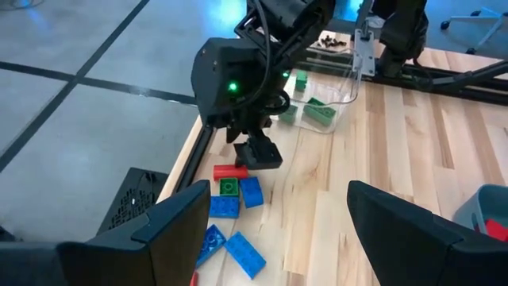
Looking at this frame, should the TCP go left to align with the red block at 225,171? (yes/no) yes
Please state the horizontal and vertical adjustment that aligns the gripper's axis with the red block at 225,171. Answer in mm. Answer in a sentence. The sideways and vertical offset from the gripper's axis to the red block at 225,171 is 67 mm to the left and 145 mm down.
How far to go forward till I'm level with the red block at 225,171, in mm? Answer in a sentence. Moving straight along its axis, the tool tip reaches the level of the red block at 225,171 after 320 mm.
